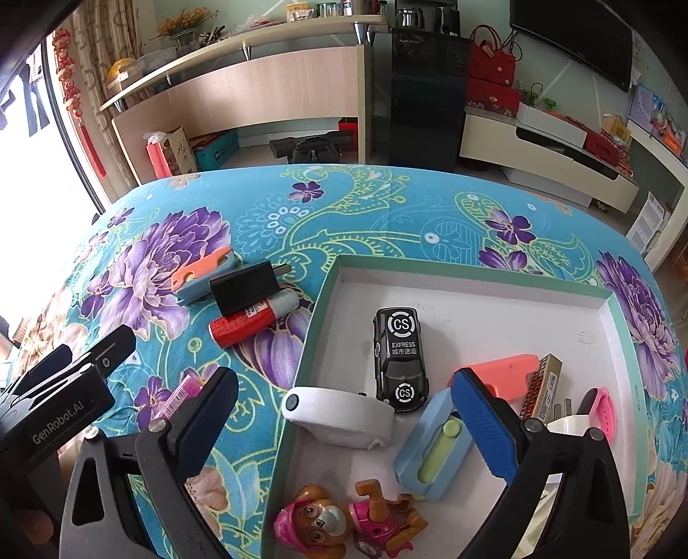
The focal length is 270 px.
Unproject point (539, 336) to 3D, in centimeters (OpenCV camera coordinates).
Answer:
(16.8, 3.5, 17.7)

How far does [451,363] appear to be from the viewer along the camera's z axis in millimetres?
174

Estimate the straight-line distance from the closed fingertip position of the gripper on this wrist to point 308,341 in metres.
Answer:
0.044

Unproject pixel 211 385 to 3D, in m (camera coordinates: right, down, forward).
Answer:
(-0.051, 0.035, 0.090)

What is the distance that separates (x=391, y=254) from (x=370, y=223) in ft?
0.150

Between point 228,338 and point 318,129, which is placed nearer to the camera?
point 228,338

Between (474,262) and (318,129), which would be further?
(318,129)

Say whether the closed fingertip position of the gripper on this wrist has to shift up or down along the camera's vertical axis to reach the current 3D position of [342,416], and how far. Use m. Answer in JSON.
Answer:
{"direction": "down", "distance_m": 0.021}

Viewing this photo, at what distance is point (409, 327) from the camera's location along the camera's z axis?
6.45 inches

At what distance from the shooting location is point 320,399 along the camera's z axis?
0.124 meters

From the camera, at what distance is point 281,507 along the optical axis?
113 millimetres

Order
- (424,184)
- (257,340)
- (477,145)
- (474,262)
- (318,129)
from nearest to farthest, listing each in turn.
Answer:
(257,340), (474,262), (424,184), (477,145), (318,129)

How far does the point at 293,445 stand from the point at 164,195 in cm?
43.9

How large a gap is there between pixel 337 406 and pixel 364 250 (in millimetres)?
158

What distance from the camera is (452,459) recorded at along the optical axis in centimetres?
12.2

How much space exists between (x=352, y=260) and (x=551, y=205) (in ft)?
1.049

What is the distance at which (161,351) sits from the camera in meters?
0.191

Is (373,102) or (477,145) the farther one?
(373,102)

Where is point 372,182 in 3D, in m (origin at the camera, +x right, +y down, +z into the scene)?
(0.037, -0.141, 0.306)

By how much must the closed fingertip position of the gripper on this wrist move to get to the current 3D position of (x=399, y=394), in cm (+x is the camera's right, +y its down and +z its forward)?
(3.3, 2.3, 1.9)

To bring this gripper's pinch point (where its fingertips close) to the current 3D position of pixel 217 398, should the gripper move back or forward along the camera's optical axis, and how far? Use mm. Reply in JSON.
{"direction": "back", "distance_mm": 41}

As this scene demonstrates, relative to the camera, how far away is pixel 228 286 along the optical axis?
0.598ft

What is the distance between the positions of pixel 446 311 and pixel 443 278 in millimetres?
27

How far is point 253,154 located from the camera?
139.0cm

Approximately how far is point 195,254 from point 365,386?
0.751 ft

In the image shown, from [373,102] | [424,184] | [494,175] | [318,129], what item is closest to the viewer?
[424,184]

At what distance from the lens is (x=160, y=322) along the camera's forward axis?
0.689 ft
